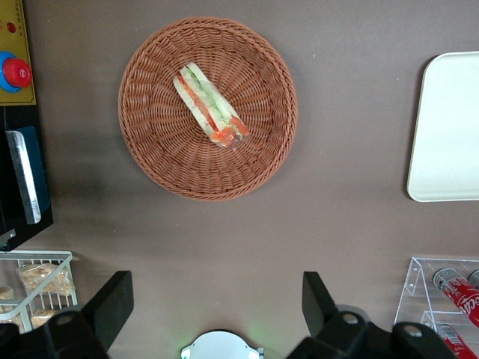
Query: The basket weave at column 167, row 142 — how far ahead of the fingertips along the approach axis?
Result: 0.383 m.
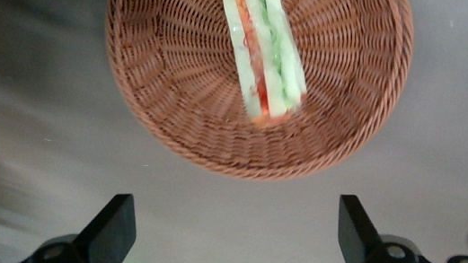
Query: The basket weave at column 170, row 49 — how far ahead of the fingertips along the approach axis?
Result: 0.233 m.
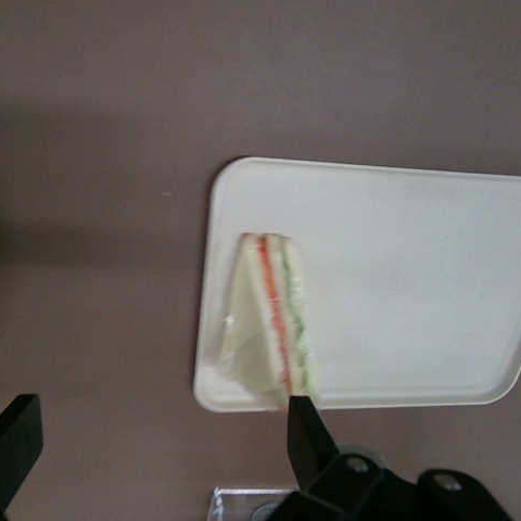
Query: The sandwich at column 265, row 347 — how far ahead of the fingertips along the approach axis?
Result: 0.172 m.
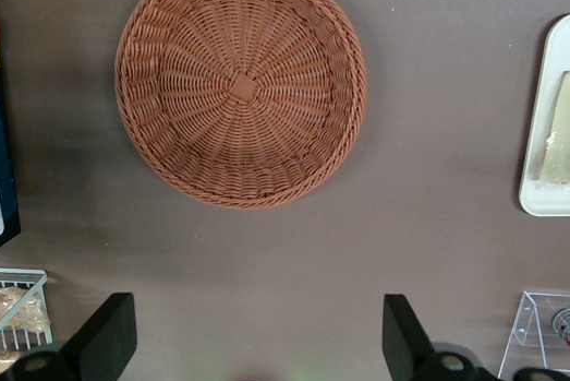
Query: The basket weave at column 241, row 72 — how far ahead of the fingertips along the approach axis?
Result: 0.379 m.
